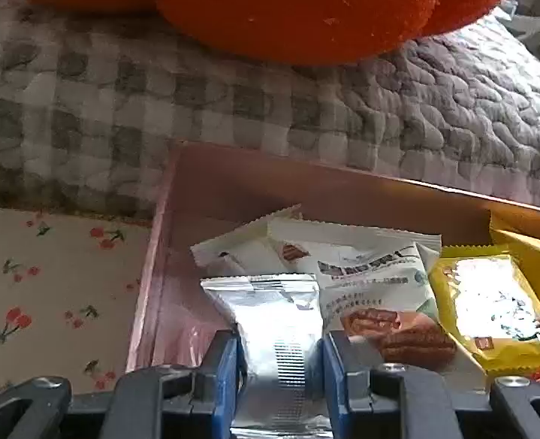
farther-by the surface at (225,65) vs the surface at (310,368): 6 in
the surface at (75,290) z-depth: 9 in
excess range of the surface at (423,153) relative to the surface at (116,418): 9 in
